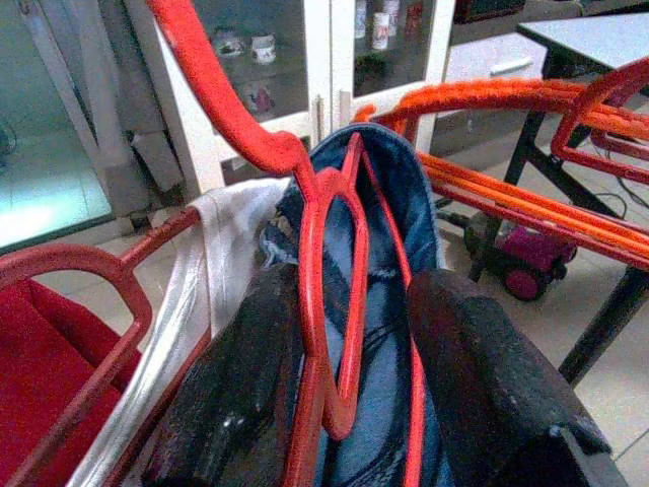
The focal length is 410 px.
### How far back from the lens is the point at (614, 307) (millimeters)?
Approximately 506 millimeters.

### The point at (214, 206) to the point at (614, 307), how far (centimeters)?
Around 53.7 centimeters.

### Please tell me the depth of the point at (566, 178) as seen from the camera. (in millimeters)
It's 739 millimeters away.

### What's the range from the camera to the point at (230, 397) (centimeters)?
Looks like 6.2 centimeters.

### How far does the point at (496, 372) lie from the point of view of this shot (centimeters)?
The camera is 6.2 centimeters from the point at (496, 372).

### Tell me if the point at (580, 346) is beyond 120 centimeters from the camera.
no

